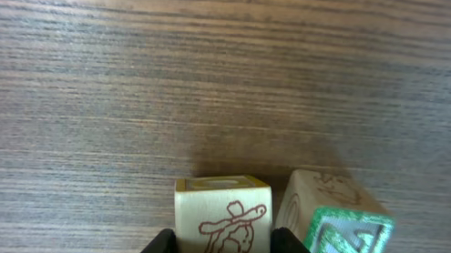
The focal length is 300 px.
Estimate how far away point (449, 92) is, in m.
0.119
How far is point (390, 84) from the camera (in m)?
0.117
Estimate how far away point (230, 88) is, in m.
0.116
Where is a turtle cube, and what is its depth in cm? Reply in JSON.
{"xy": [222, 203], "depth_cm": 9.0}
